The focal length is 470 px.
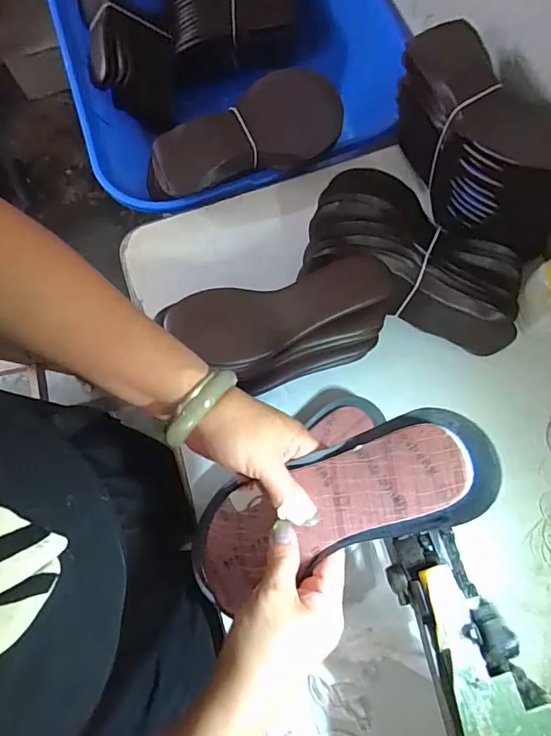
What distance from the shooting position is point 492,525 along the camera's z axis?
1.769ft

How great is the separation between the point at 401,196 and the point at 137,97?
553mm

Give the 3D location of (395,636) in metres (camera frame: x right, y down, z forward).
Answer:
(0.123, 0.274, 0.483)

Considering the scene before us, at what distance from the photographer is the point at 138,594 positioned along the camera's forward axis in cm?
40.8

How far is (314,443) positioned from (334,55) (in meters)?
0.830

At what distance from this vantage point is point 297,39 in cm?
86.0

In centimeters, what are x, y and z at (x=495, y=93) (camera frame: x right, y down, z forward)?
(24.0, -29.8, 51.5)

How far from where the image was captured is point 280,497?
0.339 m

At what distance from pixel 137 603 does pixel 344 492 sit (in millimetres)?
212

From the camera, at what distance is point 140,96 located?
2.698ft

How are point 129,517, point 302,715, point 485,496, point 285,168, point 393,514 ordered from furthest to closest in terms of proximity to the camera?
point 285,168, point 302,715, point 129,517, point 393,514, point 485,496

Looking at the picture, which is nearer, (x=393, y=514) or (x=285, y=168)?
(x=393, y=514)

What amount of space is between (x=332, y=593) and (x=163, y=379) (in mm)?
185

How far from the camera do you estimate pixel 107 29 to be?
838 mm

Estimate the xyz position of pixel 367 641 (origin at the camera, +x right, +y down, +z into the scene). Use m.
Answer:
(0.095, 0.282, 0.488)

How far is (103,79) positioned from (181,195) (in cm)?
32.1

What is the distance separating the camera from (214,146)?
61.5cm

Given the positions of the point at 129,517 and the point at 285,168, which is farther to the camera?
the point at 285,168

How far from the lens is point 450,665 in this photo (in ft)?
1.095

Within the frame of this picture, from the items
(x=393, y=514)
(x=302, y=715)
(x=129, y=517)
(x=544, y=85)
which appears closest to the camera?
(x=393, y=514)

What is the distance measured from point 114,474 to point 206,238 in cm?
34.9

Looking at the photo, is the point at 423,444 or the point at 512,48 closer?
the point at 423,444

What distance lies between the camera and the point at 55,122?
66.72 inches
